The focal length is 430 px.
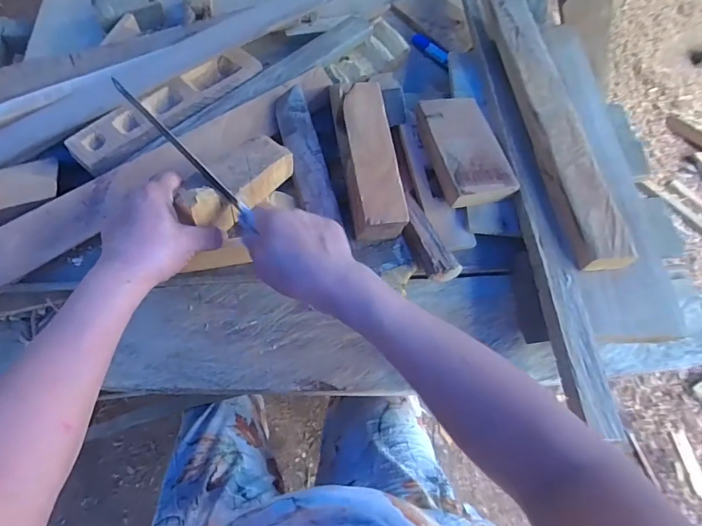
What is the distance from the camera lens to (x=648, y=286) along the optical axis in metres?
0.470

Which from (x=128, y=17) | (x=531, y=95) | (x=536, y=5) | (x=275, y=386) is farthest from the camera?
(x=536, y=5)

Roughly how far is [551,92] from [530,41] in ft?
0.323

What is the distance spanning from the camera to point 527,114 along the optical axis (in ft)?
1.816

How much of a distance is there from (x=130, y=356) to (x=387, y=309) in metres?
0.282

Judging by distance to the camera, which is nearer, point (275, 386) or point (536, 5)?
point (275, 386)

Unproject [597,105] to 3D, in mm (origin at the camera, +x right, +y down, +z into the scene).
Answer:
(333, -216, 619)

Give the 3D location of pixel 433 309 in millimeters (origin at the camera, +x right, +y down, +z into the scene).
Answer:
(88, 51, 485)

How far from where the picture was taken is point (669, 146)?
165.2cm

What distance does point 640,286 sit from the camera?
1.541 feet

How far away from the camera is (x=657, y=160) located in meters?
1.691

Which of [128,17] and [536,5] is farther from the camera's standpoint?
[536,5]

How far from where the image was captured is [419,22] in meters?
0.730

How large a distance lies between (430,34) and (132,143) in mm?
507

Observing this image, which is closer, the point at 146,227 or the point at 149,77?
the point at 146,227

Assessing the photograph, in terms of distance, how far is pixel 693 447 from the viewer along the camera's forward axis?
1213mm

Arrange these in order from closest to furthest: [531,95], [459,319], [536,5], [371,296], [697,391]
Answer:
1. [371,296]
2. [459,319]
3. [531,95]
4. [536,5]
5. [697,391]

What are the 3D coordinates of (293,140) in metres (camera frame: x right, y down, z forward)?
(-0.070, -0.145, 0.506)

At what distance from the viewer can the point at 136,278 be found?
1.037 ft

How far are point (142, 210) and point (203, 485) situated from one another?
31.1 centimetres

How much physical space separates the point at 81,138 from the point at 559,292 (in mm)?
551

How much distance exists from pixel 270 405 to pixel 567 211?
2.654ft

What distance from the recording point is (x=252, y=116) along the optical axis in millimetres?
527
